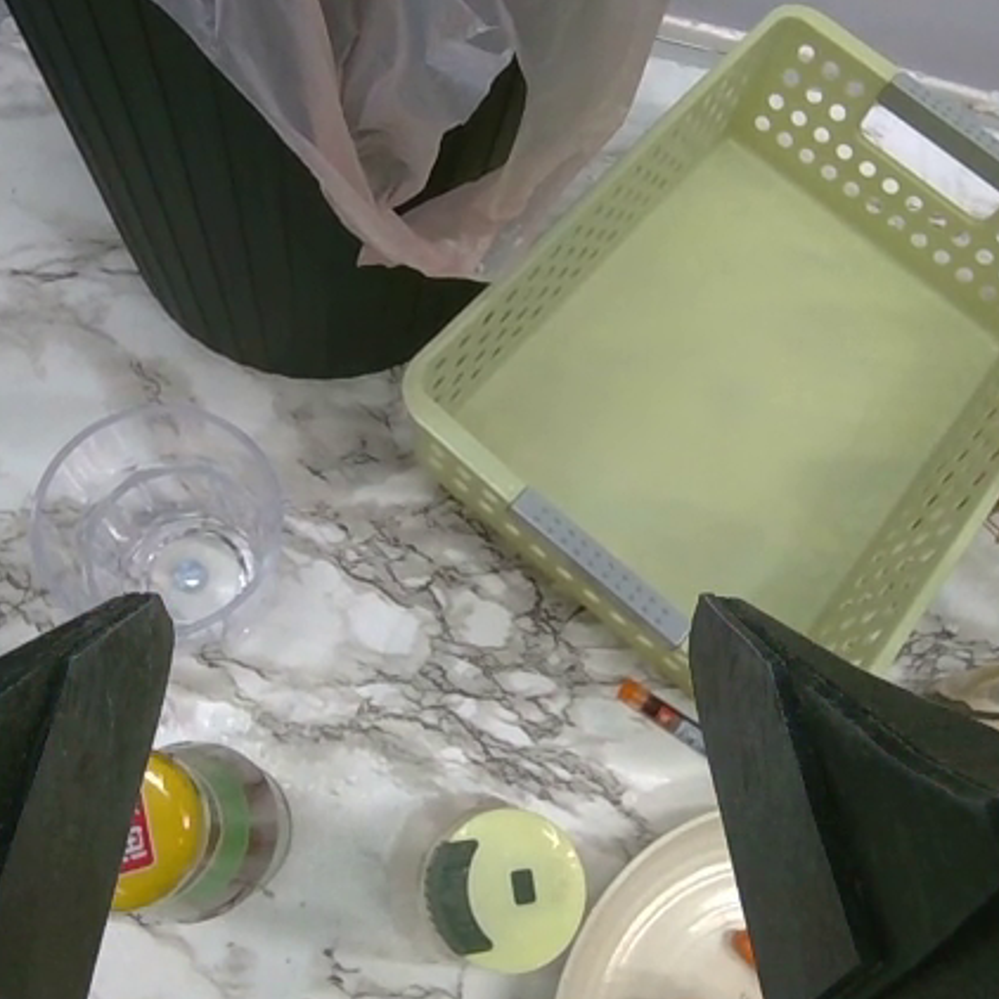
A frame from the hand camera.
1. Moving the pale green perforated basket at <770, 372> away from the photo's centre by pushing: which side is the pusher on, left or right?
left
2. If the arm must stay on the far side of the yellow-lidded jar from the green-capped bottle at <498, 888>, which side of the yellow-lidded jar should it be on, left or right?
left
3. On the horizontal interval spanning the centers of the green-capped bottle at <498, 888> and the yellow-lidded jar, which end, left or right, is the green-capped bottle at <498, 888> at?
right
